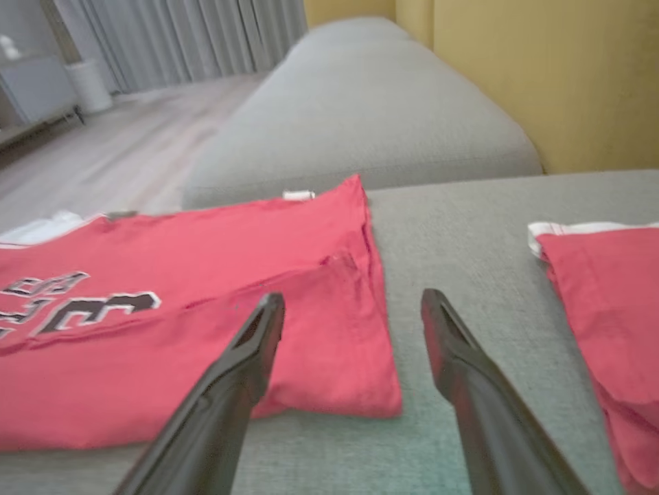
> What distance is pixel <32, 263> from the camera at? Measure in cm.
about 30.1 centimeters
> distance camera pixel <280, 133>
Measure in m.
about 0.565 meters
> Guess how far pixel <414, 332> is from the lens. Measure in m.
about 0.176 meters
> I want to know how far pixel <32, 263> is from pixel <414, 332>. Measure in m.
about 0.330 meters
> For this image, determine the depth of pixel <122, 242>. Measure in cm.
about 31.1 centimeters
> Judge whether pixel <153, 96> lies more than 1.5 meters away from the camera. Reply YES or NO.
YES
